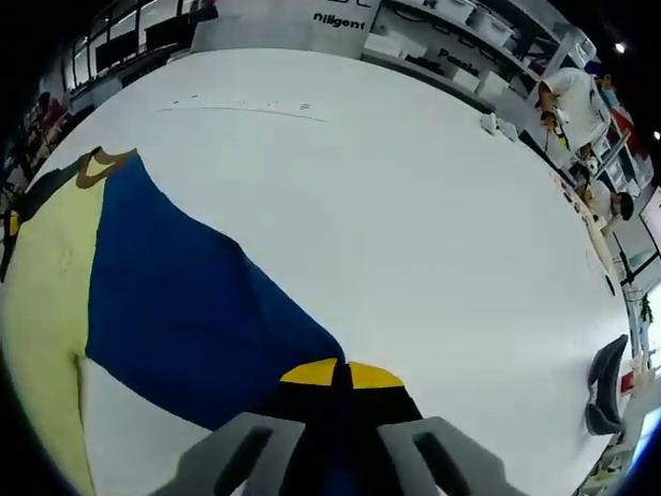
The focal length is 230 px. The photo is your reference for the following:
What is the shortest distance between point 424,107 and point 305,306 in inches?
19.33

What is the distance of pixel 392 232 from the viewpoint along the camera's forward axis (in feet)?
0.592

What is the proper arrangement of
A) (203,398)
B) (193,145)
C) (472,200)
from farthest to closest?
(472,200)
(193,145)
(203,398)

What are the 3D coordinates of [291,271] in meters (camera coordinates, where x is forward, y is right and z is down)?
(0.146, -0.026, 0.015)

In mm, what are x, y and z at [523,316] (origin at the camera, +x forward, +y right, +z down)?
(163, 199, 68)

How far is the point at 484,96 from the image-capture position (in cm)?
131.4

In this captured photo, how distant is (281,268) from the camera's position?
0.146 m

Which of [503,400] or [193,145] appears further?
[193,145]

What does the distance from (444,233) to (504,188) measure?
9.09 inches

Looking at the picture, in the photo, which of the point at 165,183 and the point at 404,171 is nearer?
the point at 165,183

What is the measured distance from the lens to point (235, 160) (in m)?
0.193

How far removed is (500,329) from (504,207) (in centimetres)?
19.8

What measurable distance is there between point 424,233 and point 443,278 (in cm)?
4.4

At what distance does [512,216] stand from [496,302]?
0.562ft

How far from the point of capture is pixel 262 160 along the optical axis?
7.83 inches

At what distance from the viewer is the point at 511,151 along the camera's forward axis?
0.452 meters

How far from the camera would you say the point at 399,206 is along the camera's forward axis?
0.199 meters

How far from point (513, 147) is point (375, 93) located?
515 millimetres

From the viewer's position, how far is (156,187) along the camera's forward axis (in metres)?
0.154

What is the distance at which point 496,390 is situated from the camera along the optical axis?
12.0 centimetres

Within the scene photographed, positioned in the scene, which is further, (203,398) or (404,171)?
(404,171)

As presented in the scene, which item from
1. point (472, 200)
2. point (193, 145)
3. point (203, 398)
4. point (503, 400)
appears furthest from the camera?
point (472, 200)

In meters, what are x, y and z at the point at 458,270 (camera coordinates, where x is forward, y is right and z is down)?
(0.174, 0.112, 0.018)
